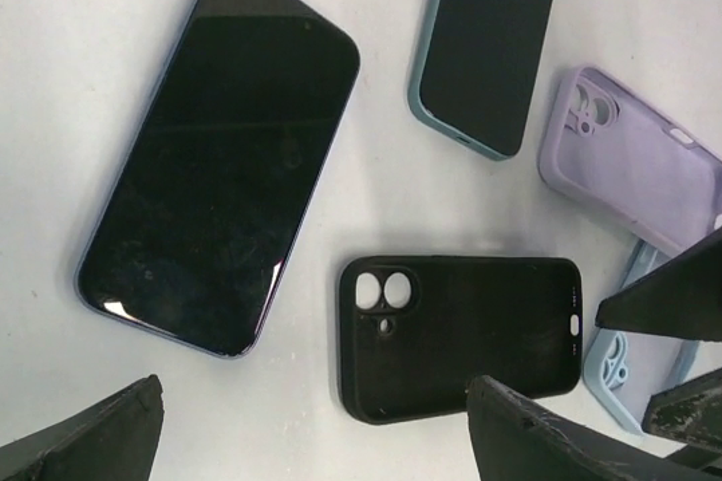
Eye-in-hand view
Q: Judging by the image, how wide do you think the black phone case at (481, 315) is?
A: 3.0 inches
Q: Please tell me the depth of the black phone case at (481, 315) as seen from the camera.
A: 10.5 inches
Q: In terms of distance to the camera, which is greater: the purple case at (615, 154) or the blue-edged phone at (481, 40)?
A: the purple case
